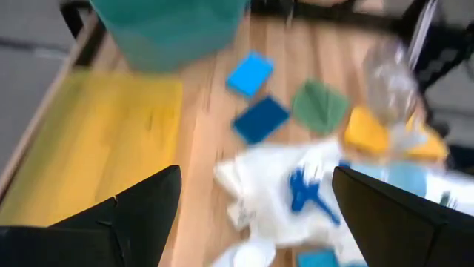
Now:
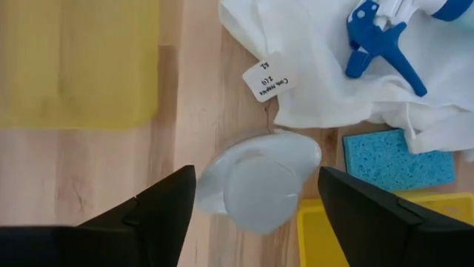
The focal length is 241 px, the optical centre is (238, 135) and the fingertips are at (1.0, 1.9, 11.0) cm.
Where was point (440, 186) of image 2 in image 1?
out of view
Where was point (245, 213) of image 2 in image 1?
out of view
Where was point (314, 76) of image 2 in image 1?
[272, 211]
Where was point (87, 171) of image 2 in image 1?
out of view
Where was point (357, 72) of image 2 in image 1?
[298, 209]
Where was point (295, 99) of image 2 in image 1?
[261, 226]
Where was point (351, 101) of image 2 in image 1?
[295, 227]
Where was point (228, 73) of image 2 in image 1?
[216, 207]
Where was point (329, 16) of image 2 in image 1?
[278, 176]
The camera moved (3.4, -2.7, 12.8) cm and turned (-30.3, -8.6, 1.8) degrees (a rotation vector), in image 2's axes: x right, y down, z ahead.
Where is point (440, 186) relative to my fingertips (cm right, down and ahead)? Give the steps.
In image 1: out of view, so can't triangulate
Estimated depth ≈ 26.0 cm
Right of the camera ≈ 22.1 cm
Down from the camera ≈ 5.5 cm
From the fingertips = (right, down, depth) - fingertips = (22.1, 5.5, 26.0) - (1.0, 1.9, 11.0) = (21.1, 3.6, 15.0) cm
Between the fingers? no
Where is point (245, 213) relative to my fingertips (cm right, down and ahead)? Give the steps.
In image 1: out of view, so can't triangulate
Estimated depth ≈ 9.8 cm
Right of the camera = (x - centre x) · depth / focal length = (245 - 238) · 9.8 / 241 = 0.3 cm
Down from the camera = (y - centre y) · depth / focal length = (213 - 135) · 9.8 / 241 = 3.2 cm
From the fingertips = (right, down, depth) - fingertips = (0.3, 3.2, 9.8) - (1.0, 1.9, 11.0) = (-0.7, 1.3, -1.2) cm
Between the fingers? yes
